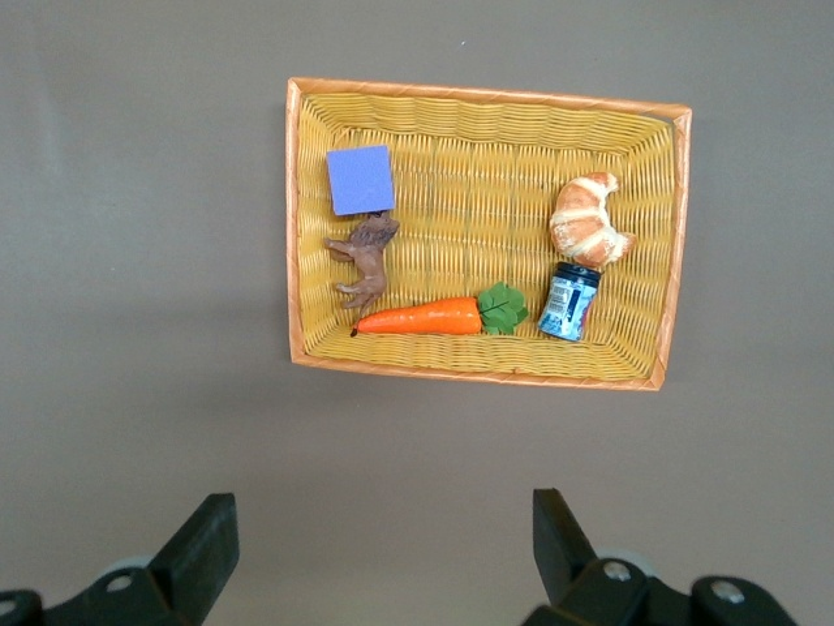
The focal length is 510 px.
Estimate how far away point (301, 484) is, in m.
0.60
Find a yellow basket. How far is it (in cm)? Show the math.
Position in the image: (456, 144)
Endpoints: (287, 222), (682, 249)
Size in the image = sqrt((682 - 287)**2 + (249 - 222)**2) = 396 px
Physical size ~ 39.5 cm
Distance from the camera = focal length * physical size / size in the image = 510 * 39.5 / 396 = 50.9 cm
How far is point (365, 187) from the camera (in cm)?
48.8
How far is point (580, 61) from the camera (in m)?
0.54
